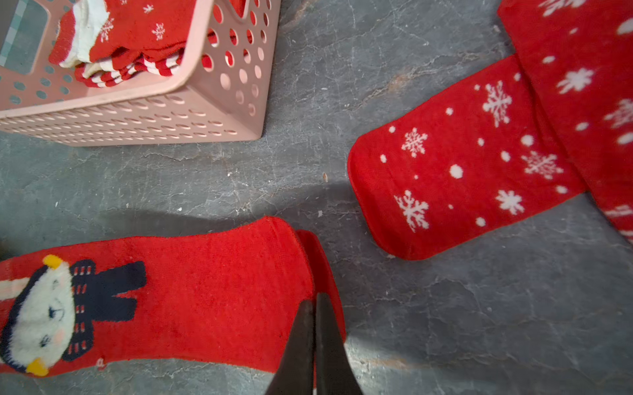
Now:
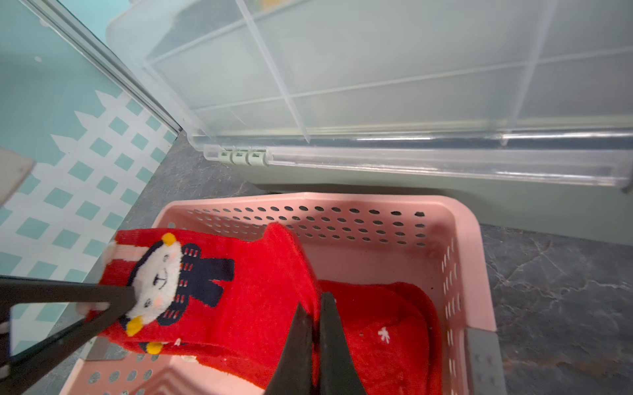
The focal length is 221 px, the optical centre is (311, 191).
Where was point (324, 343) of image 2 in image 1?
on the gripper
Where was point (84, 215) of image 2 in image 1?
out of view
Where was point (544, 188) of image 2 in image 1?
out of view
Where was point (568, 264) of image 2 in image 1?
out of view
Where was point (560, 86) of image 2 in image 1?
out of view
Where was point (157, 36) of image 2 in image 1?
out of view
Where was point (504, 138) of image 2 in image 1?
out of view
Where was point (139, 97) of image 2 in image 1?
out of view
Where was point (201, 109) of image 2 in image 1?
out of view
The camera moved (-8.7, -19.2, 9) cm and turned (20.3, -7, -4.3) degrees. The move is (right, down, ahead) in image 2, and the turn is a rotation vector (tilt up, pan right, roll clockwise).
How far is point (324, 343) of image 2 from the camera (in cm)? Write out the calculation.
Same point in image 1: it moves with the camera, so can't triangulate
Depth by eye ≈ 7.0 cm
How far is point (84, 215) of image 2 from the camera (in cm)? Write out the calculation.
Same point in image 1: out of view, so can't triangulate
Depth by eye ≈ 46.9 cm
